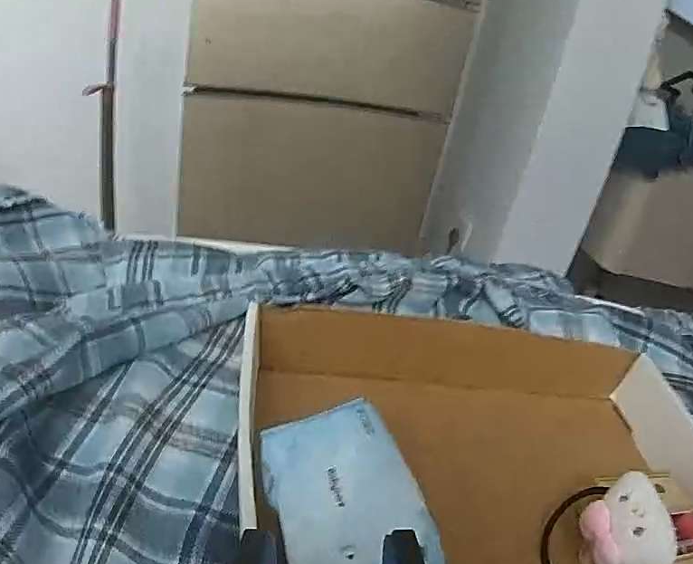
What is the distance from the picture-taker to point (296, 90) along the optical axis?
1.01 m

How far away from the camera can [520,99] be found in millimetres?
1311

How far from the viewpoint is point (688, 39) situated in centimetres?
154.6

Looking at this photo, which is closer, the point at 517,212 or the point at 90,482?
the point at 90,482

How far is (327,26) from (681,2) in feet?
4.96

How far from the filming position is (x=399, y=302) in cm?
35.3

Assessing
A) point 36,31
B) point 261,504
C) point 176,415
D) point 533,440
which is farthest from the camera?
point 36,31

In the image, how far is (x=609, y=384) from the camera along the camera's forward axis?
0.32 m

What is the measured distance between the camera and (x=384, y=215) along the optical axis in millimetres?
1184

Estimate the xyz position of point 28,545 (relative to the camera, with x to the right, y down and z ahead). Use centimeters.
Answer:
(-11.7, 9.0, 16.1)

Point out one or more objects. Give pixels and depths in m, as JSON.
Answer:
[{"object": "blue tissue pack", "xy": [343, 508], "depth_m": 0.154}, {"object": "cardboard box", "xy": [687, 449], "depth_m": 0.258}]

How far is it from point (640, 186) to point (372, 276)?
1272 mm

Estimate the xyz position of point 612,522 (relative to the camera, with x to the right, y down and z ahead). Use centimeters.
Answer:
(10.9, 9.1, 19.0)

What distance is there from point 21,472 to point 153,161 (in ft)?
4.72

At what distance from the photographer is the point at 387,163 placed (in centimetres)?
112.3

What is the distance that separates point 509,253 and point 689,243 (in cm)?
60.9

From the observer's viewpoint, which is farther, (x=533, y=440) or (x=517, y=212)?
(x=517, y=212)

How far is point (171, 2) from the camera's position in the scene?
1286 mm
